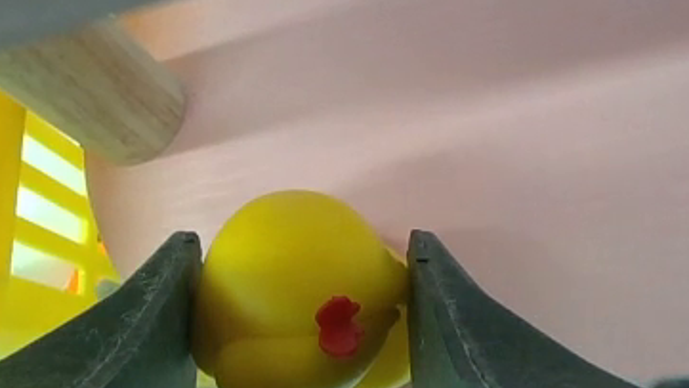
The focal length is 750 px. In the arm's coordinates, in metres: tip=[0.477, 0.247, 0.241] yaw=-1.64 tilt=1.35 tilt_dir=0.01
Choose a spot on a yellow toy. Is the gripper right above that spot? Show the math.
Yellow toy: pixel (302, 287)
Where the gripper would land: (308, 252)
Offset right in the picture ≈ 0.010 m
Offset up in the picture ≈ -0.016 m
Picture right, in the arm's axes = (cos(yaw), sin(yaw)) = (cos(-1.64), sin(-1.64)) = (-0.069, -0.998)
Picture up, in the arm's axes = (-sin(yaw), cos(yaw)) = (0.998, -0.069)
Move = offset right × picture right + offset up × picture up = 0.010 × (-0.069, -0.998) + (-0.016) × (0.998, -0.069) = (-0.017, -0.009) m
Target = tip + move = (0.477, 0.247) + (-0.017, -0.009) = (0.460, 0.238) m
Distance to move = √((-0.017)² + (-0.009)²) = 0.019 m
Lined up (within 0.02 m)? 0.019 < 0.02, so yes
